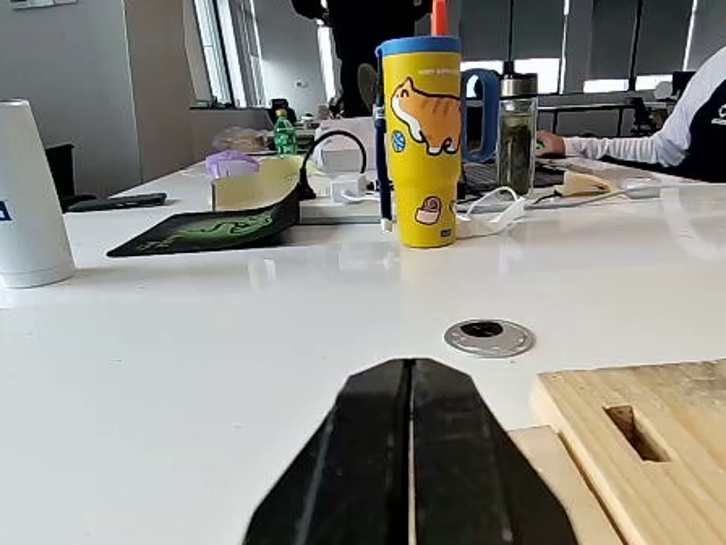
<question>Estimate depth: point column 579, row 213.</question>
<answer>Point column 579, row 213 sits about 0.683 metres away.</answer>
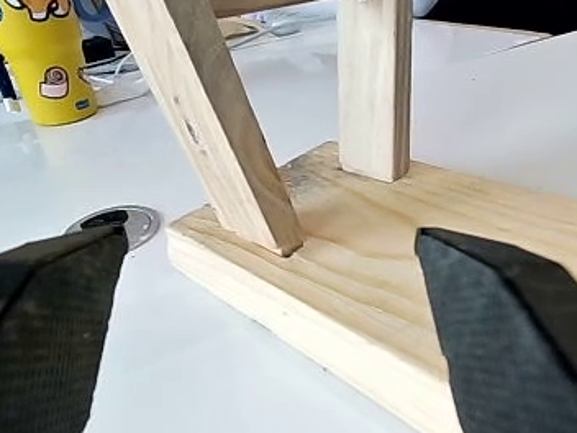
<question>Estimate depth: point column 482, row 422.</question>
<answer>Point column 482, row 422 sits about 0.075 metres away.</answer>
